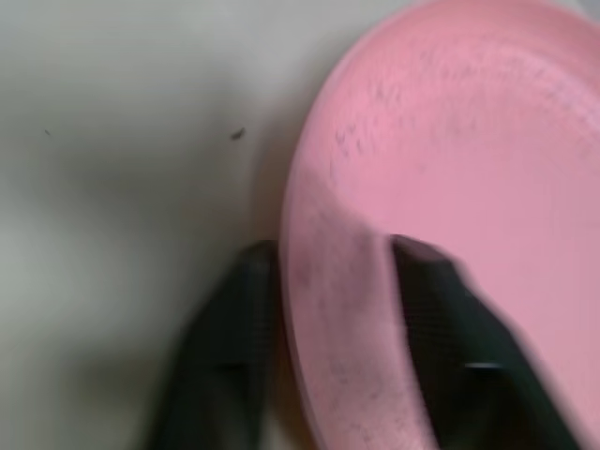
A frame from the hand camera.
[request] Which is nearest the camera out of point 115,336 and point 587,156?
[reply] point 115,336
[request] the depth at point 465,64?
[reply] 140 mm
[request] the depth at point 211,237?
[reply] 98 mm
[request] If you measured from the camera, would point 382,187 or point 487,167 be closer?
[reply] point 382,187
